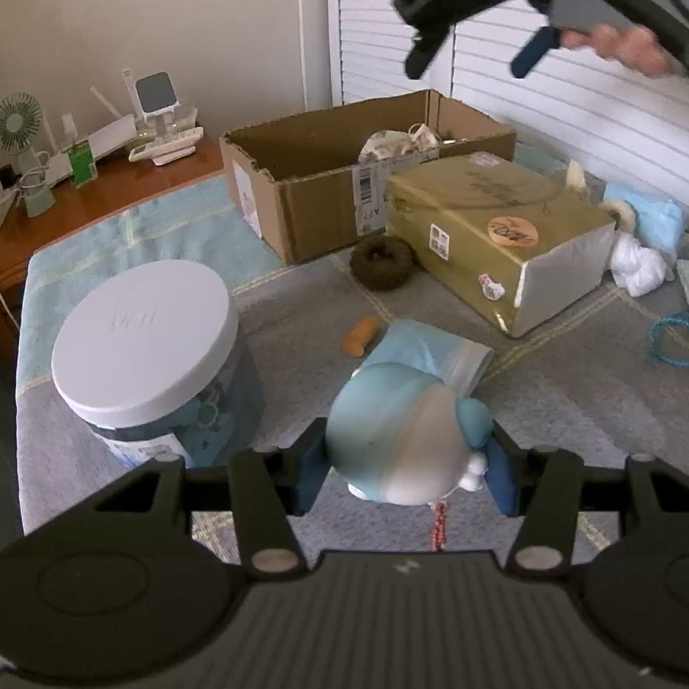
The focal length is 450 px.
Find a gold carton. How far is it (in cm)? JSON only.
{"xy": [496, 231], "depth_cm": 24.6}
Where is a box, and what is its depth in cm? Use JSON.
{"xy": [315, 207], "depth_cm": 29.7}
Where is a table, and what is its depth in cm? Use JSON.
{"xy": [592, 376], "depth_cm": 24.6}
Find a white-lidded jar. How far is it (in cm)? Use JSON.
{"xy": [143, 352], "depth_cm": 16.9}
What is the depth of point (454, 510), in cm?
19.2
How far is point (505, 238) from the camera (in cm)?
24.2
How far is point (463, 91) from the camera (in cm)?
58.3
